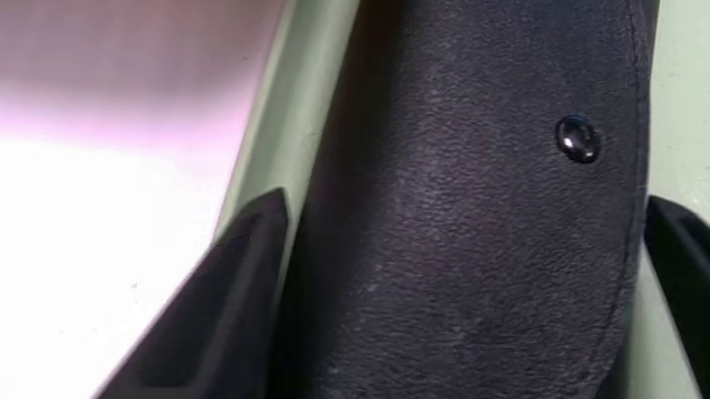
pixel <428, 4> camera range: 5 inches
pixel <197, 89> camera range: 7 inches
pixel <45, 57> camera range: 7 inches
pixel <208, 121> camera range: 6 inches
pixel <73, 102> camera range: 7 inches
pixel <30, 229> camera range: 6 inches
